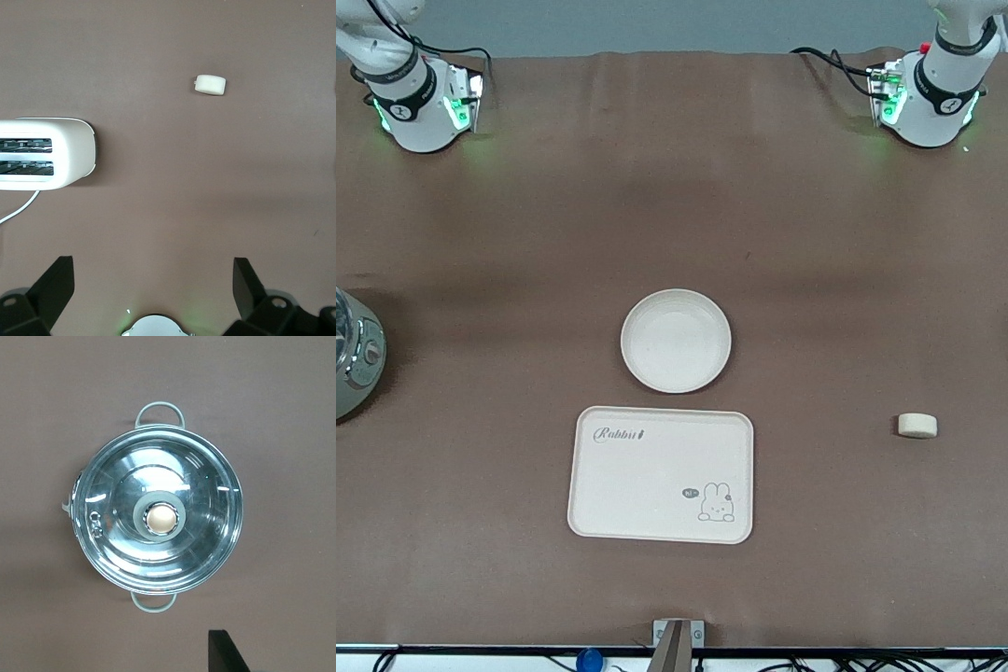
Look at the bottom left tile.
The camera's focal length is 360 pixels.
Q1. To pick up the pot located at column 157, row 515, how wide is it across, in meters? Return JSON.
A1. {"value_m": 0.246}

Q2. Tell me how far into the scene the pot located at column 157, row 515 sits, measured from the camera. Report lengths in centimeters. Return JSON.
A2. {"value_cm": 46.3}

